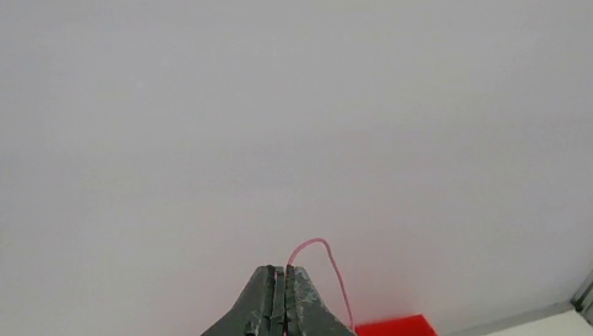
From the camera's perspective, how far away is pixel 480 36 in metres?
0.550

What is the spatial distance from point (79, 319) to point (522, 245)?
0.641m

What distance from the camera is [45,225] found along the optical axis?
0.472 meters

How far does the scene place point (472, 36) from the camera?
1.793 ft

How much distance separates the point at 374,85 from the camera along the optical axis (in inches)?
20.95

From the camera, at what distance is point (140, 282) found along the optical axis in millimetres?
554

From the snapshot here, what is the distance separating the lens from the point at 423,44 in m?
0.529

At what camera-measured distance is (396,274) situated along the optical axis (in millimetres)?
724

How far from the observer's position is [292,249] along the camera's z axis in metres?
0.615

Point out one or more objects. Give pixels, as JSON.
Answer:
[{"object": "thin red wire", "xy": [333, 264]}]

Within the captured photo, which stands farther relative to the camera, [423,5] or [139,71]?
[423,5]

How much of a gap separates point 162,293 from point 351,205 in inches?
9.21

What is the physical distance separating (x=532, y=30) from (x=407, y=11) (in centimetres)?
16.6

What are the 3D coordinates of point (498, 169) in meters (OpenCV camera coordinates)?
(0.259, 0.003, 0.686)

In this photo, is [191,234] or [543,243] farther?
[543,243]

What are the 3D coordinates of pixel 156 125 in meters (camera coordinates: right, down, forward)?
(-0.121, -0.036, 0.462)

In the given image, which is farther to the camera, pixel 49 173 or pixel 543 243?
pixel 543 243

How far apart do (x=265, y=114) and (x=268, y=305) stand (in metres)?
0.403
